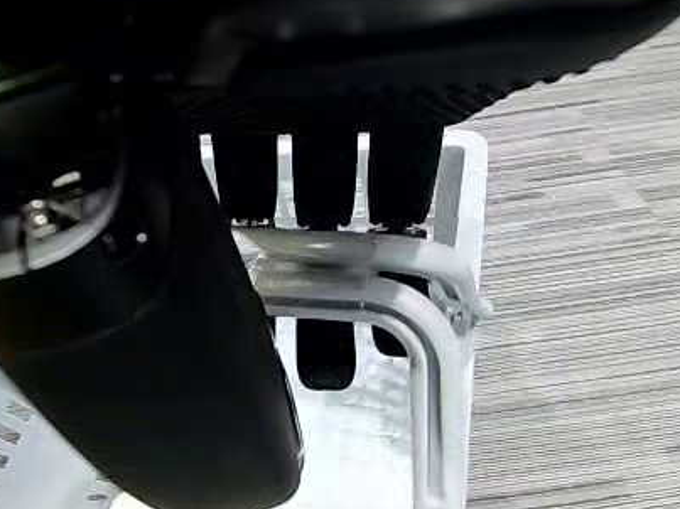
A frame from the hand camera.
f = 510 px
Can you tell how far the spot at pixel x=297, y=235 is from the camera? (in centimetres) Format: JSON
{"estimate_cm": 11.0}
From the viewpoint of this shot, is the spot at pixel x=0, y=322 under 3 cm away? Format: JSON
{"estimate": false}
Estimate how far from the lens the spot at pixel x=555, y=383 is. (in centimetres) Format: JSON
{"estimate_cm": 67.9}
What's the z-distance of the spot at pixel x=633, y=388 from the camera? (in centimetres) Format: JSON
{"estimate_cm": 67.5}
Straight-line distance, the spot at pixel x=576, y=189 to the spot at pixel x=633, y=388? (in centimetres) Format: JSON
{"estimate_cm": 35.7}
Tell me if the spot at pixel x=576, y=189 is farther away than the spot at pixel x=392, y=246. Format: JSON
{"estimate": true}
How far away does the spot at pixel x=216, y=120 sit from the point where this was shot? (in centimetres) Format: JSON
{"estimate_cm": 7.4}
